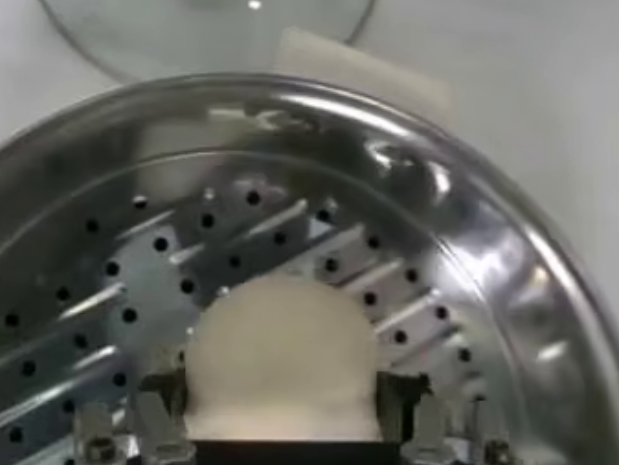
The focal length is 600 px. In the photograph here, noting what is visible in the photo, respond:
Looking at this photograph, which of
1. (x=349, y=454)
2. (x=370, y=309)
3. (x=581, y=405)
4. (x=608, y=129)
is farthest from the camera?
(x=608, y=129)

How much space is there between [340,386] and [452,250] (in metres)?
0.094

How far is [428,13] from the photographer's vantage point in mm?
501

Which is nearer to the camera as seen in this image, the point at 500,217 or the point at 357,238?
the point at 500,217

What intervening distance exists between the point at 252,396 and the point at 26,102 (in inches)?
12.72

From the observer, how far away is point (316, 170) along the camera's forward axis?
28.2cm

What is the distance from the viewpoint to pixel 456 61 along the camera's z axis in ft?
1.637

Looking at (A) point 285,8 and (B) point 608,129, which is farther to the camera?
(B) point 608,129

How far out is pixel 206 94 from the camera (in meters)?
0.230

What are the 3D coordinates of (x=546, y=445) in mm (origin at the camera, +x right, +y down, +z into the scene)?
(94, 86, 250)

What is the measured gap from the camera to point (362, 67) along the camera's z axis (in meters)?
0.257

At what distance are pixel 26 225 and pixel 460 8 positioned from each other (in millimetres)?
398

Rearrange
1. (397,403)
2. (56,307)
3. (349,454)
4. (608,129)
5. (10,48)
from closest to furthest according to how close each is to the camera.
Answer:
(349,454) < (397,403) < (56,307) < (10,48) < (608,129)

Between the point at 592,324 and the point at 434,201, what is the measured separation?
7.6cm

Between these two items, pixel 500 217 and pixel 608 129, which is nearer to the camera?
pixel 500 217

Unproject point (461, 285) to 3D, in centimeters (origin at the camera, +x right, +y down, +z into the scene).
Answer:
(7.0, 2.5, 28.8)

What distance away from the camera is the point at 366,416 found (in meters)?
0.218

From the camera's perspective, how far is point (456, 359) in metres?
0.292

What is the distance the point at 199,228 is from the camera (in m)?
0.279

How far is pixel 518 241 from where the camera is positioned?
0.239 metres

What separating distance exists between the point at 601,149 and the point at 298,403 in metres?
0.408

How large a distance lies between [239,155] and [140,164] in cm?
4.6

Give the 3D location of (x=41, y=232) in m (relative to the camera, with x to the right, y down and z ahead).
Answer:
(-0.121, 0.000, 0.260)
